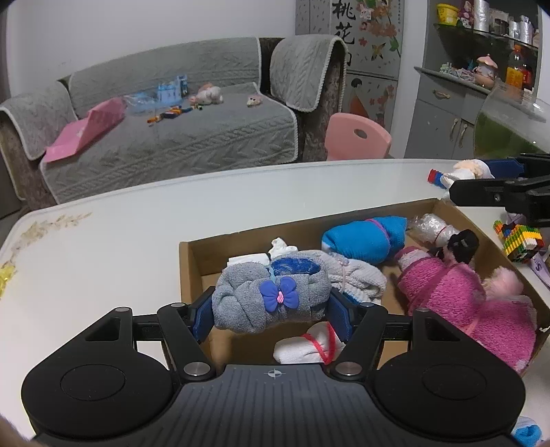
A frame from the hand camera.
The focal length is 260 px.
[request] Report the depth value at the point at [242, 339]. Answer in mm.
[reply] 197 mm.
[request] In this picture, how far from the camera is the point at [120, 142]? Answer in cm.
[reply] 83.3 cm.
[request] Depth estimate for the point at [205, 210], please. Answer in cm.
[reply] 33.6 cm.
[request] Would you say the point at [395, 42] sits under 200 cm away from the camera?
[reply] Yes.
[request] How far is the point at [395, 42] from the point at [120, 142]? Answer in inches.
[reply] 57.3 in.
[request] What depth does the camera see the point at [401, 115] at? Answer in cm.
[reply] 126.2 cm.
